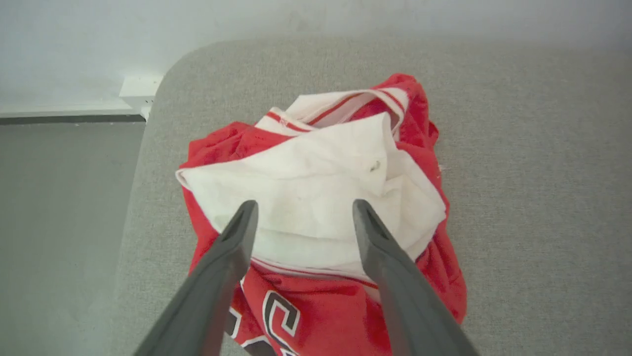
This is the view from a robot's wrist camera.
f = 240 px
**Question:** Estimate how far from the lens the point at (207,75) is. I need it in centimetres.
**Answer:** 28.7

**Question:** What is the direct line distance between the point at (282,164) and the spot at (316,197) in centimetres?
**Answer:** 3.0

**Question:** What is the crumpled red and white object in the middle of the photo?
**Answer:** It looks like a bunched-up piece of clothing or cloth.

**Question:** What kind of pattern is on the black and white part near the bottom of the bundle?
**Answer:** An angular, spiral-like key pattern

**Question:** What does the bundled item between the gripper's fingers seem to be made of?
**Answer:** It seems to be made of soft fabric.

